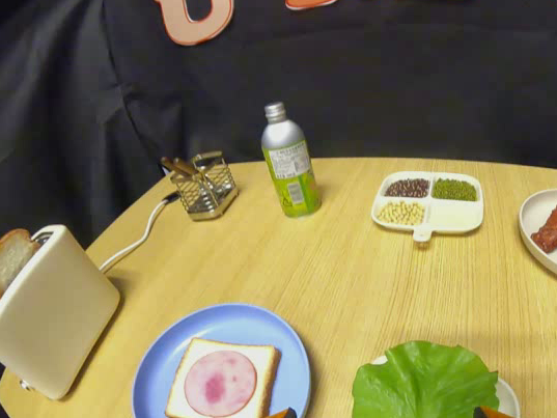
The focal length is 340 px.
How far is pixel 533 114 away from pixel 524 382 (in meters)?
0.549

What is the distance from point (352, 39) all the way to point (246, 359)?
65.7cm

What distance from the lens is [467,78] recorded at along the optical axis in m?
0.529

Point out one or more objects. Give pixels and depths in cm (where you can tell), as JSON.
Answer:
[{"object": "blue plate", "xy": [158, 380], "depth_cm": 31.6}, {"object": "cream toaster", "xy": [54, 311]}, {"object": "lettuce leaf", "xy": [420, 410]}, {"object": "toast slice", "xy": [7, 258]}, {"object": "metal bottle", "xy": [287, 163], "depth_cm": 48.4}, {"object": "wire holder", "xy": [205, 184]}]

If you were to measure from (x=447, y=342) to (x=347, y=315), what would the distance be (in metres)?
0.112

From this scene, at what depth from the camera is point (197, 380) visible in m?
0.289

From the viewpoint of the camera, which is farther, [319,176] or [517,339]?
[319,176]

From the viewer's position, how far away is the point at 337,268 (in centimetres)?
41.4

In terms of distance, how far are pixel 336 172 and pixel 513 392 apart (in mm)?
533

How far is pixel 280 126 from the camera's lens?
46.8 centimetres

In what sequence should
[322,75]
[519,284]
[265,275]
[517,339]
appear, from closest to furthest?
[517,339] < [519,284] < [265,275] < [322,75]

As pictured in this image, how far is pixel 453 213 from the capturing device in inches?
16.39

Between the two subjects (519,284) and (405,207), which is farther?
(405,207)

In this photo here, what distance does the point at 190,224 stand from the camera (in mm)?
642

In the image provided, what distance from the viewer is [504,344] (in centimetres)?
24.1

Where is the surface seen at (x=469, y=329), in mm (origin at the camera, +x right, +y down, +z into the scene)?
(183, 132, 273)

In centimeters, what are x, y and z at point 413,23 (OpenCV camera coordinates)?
(20.3, -41.8, 52.1)

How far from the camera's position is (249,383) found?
0.271 meters
